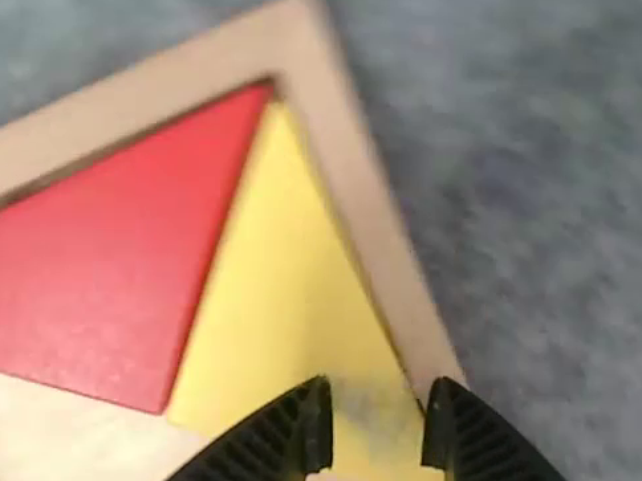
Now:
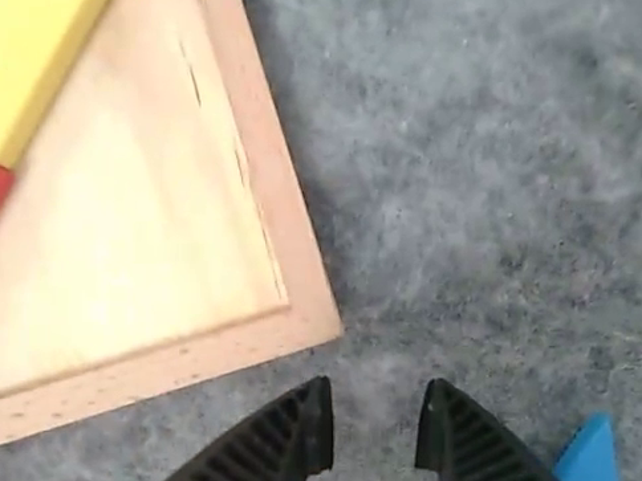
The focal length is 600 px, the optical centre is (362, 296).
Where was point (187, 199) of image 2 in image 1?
out of view
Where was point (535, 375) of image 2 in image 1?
hidden
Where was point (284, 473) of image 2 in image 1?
on the gripper
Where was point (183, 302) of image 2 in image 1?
out of view
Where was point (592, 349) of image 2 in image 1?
hidden
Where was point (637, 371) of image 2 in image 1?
hidden
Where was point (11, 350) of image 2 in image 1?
out of view
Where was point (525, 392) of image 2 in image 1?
out of view
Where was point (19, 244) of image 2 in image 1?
out of view
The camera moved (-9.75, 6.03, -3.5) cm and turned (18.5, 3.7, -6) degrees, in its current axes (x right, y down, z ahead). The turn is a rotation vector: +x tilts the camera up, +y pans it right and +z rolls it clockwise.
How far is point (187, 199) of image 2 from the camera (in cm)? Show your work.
In image 1: out of view, so can't triangulate
Estimated depth ~ 14.6 cm
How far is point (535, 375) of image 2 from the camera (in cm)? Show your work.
In image 1: hidden, so can't triangulate
Estimated depth ~ 15.6 cm
